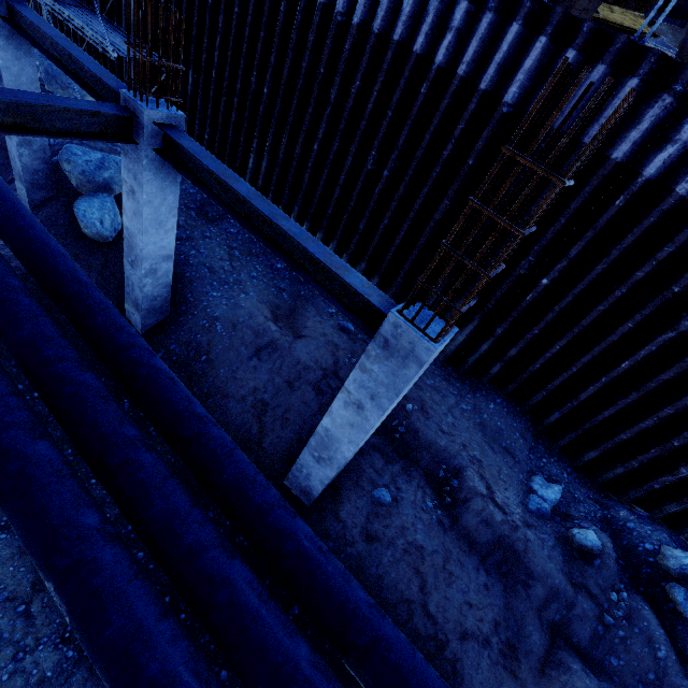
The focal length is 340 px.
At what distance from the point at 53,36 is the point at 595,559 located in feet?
41.1

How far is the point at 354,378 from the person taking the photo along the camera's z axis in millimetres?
4109

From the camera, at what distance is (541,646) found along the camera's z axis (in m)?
5.18

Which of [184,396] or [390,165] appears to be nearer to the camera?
[184,396]

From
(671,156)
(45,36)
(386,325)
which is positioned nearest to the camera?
(386,325)

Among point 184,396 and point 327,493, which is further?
point 327,493

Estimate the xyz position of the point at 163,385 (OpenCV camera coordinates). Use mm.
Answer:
(-2644, 608, 5051)

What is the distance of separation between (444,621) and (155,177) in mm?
8084

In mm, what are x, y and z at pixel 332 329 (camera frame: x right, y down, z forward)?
(-265, -340, 8070)

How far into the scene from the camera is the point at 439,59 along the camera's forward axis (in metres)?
6.23

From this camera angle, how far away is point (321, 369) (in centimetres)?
723

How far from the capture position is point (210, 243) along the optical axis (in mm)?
9102

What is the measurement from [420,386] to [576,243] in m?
3.86

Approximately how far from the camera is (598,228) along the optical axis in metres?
5.75

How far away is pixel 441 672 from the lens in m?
4.86

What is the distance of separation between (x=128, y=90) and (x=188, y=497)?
5571 millimetres

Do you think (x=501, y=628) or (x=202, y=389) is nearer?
(x=501, y=628)

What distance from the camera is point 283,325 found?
26.1 ft

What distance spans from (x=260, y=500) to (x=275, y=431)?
212cm

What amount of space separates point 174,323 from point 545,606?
8.54 m

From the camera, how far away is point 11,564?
4.63 meters

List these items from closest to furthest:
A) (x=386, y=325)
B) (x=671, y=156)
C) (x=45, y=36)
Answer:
(x=386, y=325) < (x=671, y=156) < (x=45, y=36)

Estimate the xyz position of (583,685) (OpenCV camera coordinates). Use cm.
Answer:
(337, 481, 485)
